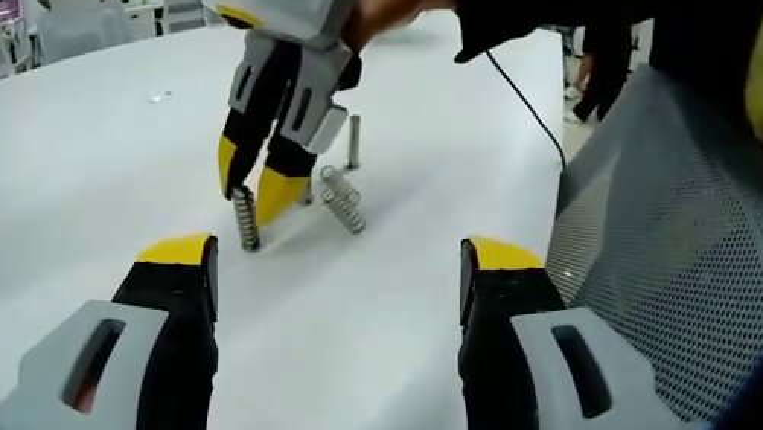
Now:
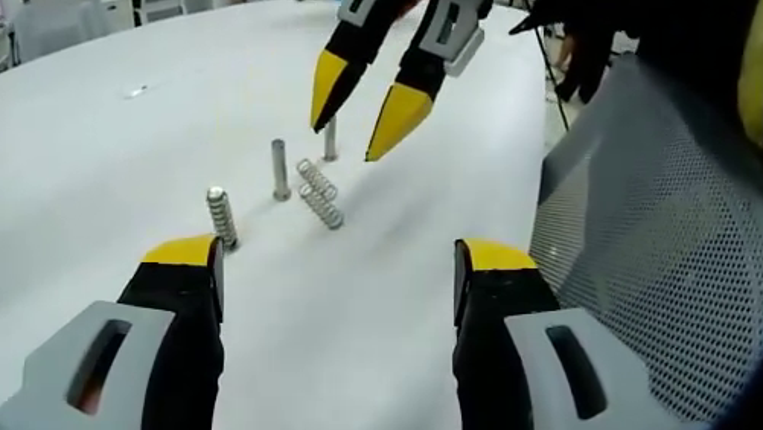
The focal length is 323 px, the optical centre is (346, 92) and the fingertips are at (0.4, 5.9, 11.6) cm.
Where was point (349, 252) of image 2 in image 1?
[370, 255]
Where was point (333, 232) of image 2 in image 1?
[354, 236]
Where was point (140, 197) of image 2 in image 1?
[158, 198]
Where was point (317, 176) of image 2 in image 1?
[340, 182]
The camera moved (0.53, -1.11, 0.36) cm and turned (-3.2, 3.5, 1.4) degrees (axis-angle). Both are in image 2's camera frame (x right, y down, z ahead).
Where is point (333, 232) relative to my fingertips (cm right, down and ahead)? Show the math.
Same point in image 1: (354, 236)
Lens distortion: small
Corrected for the turn = (354, 236) rotated by (3.2, -3.5, -1.4) degrees = (338, 215)
Parallax in y = 215 - 232 = -17 px
Pixels from centre = 215 - 92 = 123 px
Depth = (focal length * move down - pixels from centre * move ahead) / parallax = (323 * (-1.11) - 123 * 0.36) / (-17) = (-358.53 - 44.28) / (-17) = -402.81 / (-17) = 23.7 cm
Right of the camera ~ -1.0 cm
Down from the camera ~ 10.9 cm
From the fingertips = (right, down, depth) - fingertips = (-1.0, 10.9, 23.7) - (0.4, 5.9, 11.6) = (-1.4, 5.0, 12.1) cm
If I closed now, would that point be between the fingertips? no
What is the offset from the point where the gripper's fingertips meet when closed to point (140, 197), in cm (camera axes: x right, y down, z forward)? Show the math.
Same point in image 1: (158, 198)
Lens distortion: too large to triangulate
Estimated depth ~ 25.4 cm
Right of the camera ~ -19.8 cm
Down from the camera ~ 10.1 cm
From the fingertips = (right, down, depth) - fingertips = (-19.8, 10.1, 25.4) - (0.4, 5.9, 11.6) = (-20.2, 4.2, 13.8) cm
If I closed now, would that point be between the fingertips? no
